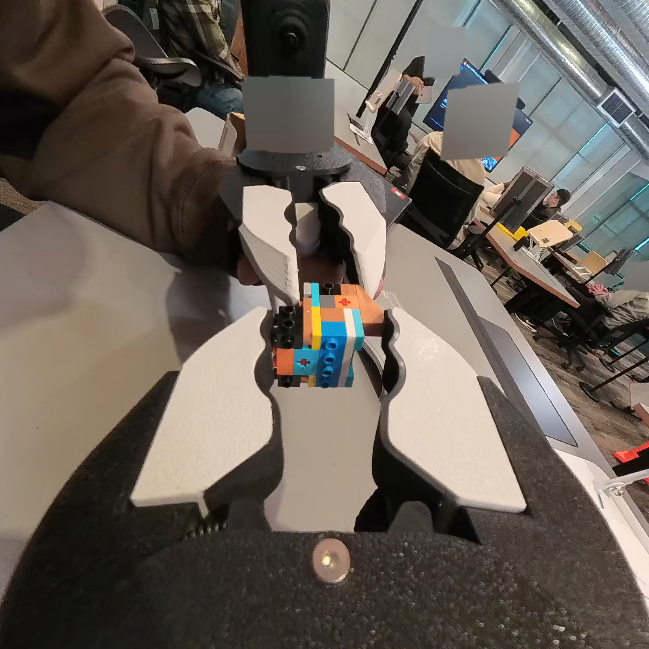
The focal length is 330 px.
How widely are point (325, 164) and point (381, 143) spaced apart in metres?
4.306

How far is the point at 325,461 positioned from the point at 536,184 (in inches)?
86.82

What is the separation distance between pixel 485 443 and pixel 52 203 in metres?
0.362

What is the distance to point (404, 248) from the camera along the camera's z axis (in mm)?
675

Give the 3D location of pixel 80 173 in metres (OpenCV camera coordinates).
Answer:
(-0.198, -0.124, 0.276)

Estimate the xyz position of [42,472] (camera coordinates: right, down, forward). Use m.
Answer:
(-0.136, 0.072, 0.161)

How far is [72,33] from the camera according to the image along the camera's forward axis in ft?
0.844

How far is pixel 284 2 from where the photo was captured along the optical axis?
165 millimetres

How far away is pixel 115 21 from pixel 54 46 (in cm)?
21.7

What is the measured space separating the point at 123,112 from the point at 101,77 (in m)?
0.031

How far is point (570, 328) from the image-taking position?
3.693 metres

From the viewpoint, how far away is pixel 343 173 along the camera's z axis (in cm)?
21.0

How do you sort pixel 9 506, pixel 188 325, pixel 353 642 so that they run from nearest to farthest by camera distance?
pixel 353 642 → pixel 9 506 → pixel 188 325

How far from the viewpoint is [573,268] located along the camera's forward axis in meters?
4.253

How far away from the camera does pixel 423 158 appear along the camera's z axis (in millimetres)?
2028

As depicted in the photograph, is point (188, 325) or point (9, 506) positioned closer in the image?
point (9, 506)

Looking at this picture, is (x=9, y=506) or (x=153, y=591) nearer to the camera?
(x=153, y=591)

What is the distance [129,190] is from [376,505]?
0.322 metres

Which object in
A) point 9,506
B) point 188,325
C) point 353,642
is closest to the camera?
point 353,642

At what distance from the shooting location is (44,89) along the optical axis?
249mm

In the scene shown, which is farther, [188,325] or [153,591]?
[188,325]

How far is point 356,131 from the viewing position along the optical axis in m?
2.117

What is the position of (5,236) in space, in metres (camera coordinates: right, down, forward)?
(-0.226, -0.062, 0.240)
